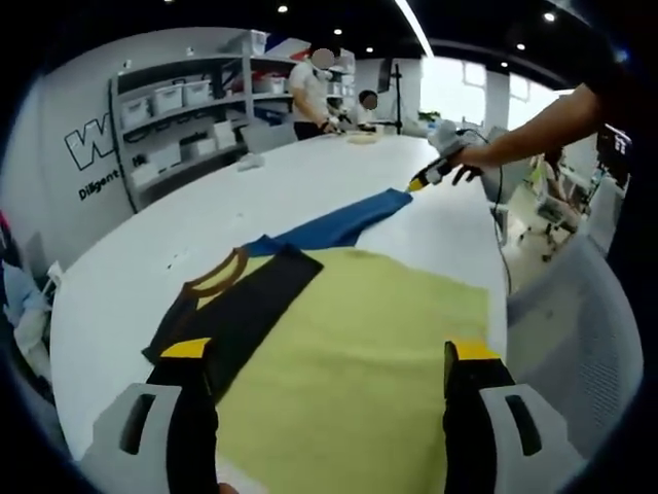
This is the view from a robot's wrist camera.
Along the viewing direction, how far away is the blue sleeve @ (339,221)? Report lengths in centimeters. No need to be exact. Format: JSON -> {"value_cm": 45}
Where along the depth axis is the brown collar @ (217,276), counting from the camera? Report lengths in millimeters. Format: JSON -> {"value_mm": 332}
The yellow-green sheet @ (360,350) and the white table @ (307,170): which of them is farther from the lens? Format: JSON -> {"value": "white table"}
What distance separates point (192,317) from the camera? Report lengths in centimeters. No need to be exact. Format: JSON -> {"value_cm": 26}
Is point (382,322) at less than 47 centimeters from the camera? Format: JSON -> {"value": true}
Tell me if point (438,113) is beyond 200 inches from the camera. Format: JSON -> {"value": false}
